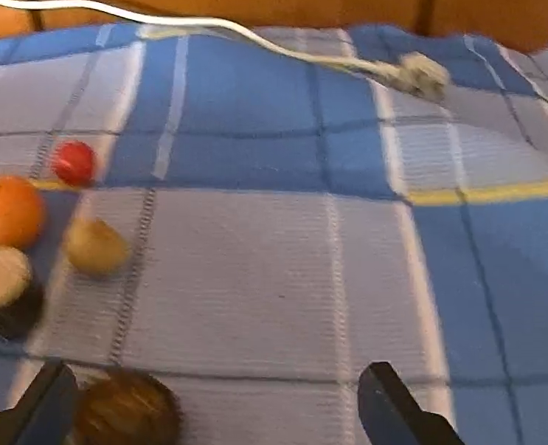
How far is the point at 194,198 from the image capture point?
9.12 inches

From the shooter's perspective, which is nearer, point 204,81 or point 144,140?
point 144,140

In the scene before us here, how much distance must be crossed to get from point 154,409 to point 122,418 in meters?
0.011

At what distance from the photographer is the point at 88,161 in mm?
230

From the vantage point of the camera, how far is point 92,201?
0.745 feet

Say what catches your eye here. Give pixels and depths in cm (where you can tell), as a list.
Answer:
- red fruit (75, 161): 22.6 cm
- pale fruit (97, 246): 18.6 cm
- cut chunk (1, 292): 15.7 cm
- plug (418, 72): 29.8 cm
- brown water chestnut (125, 429)

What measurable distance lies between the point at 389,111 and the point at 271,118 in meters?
0.072

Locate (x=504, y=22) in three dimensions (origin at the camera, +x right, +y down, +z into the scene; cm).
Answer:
(23.8, -20.1, 38.5)

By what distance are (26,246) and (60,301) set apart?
0.125 feet

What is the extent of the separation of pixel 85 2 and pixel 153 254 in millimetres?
252

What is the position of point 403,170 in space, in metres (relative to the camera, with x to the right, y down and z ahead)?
(0.073, -0.029, 0.247)

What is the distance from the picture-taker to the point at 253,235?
0.716 feet

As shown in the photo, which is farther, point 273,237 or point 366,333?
point 273,237

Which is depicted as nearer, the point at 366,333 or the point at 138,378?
the point at 138,378

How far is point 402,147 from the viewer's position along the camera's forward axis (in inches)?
9.78

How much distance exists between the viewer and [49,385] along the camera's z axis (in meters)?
0.085

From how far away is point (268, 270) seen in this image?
204mm

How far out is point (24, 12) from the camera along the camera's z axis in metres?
0.369
